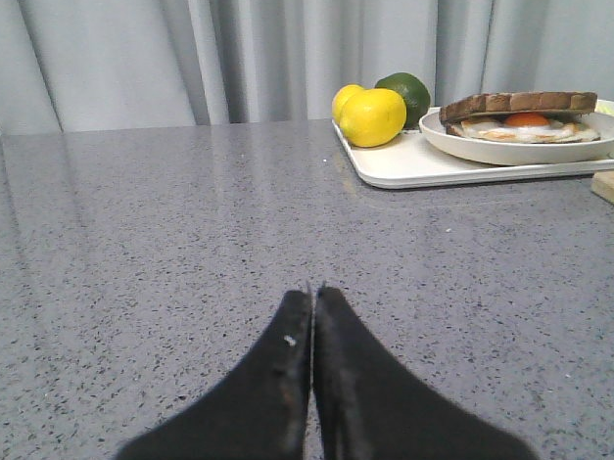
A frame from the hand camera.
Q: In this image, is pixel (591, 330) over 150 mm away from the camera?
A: Yes
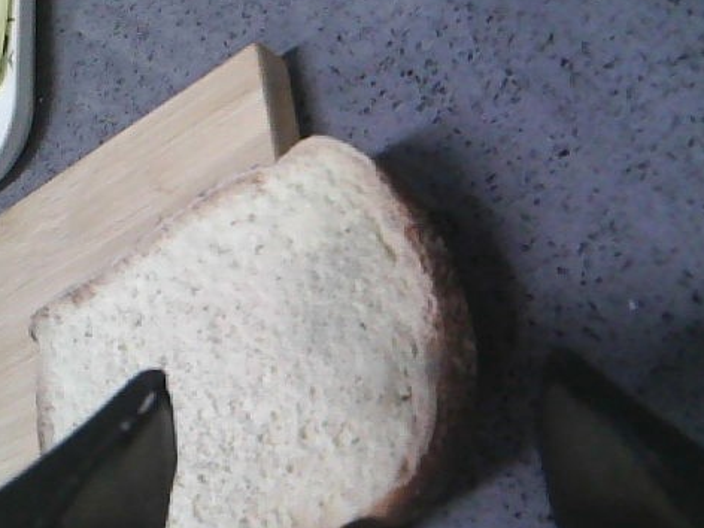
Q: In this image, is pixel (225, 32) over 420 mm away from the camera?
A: No
